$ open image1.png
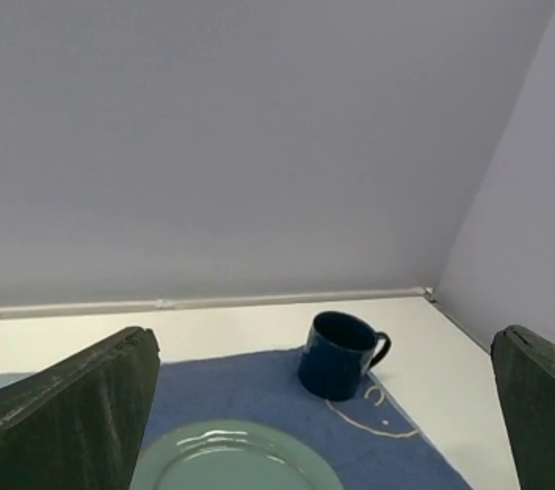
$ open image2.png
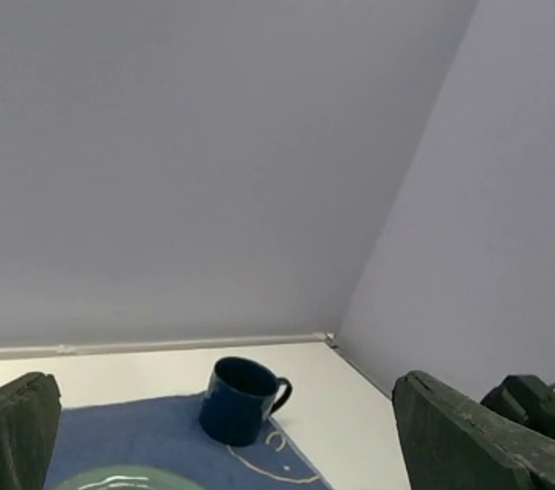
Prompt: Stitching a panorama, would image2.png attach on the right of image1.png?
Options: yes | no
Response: yes

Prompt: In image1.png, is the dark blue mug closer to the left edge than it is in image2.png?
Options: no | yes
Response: no

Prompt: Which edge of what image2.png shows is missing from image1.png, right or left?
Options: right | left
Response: right

